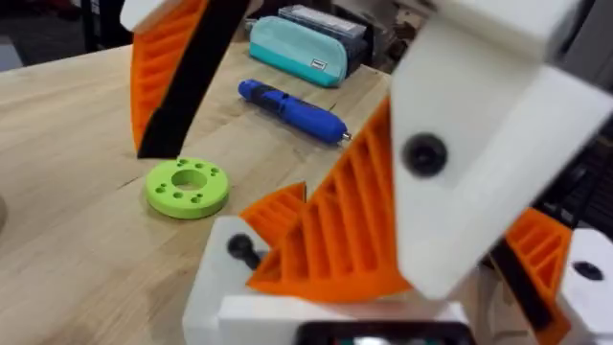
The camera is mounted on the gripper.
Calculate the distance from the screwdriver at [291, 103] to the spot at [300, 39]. Looks like 0.24 metres.
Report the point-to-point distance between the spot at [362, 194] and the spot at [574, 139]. I get 0.06 metres.
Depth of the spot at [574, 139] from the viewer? The camera is 0.08 metres from the spot at [574, 139].
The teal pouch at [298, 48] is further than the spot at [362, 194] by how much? 0.61 metres behind.
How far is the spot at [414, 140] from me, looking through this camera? About 0.10 metres.
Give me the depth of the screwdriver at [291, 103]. Its depth is about 0.56 metres.
